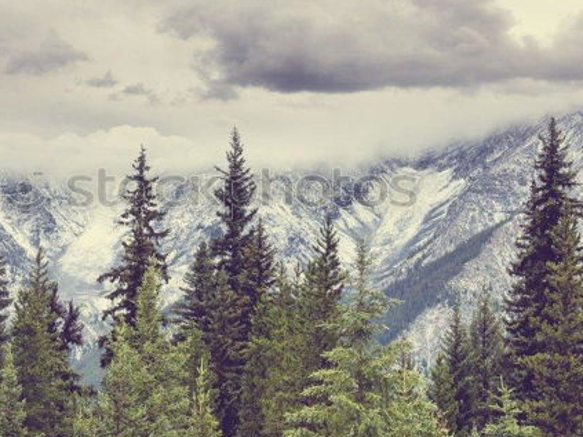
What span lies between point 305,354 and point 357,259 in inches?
634

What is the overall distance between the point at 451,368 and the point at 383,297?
4519 cm

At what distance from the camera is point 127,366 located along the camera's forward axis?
35.9m

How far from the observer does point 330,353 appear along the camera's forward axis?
24917mm

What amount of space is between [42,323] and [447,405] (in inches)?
1267

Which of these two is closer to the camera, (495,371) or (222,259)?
(222,259)

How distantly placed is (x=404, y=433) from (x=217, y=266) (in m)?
28.8

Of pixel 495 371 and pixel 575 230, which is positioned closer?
pixel 575 230

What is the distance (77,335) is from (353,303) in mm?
43313

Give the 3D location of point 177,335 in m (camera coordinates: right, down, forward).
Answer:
(-7.44, 7.62, 51.63)

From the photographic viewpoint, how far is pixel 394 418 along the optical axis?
85.3ft

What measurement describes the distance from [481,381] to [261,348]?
26.6 m

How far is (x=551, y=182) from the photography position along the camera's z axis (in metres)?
41.8

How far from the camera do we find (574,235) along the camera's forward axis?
39585 mm

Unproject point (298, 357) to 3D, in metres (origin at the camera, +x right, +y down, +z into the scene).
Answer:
(0.31, 7.20, 41.81)

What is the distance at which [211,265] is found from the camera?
2146 inches

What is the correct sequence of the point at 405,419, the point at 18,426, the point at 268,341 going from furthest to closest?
the point at 268,341
the point at 18,426
the point at 405,419

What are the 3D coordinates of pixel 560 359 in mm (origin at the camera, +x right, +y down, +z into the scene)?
(12050, 6331, 37682)

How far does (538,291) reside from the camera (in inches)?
1611

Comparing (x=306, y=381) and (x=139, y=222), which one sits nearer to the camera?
(x=306, y=381)

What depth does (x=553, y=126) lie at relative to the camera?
1720 inches

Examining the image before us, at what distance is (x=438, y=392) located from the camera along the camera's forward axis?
64.0m

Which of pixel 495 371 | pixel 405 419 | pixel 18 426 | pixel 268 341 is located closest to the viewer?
pixel 405 419
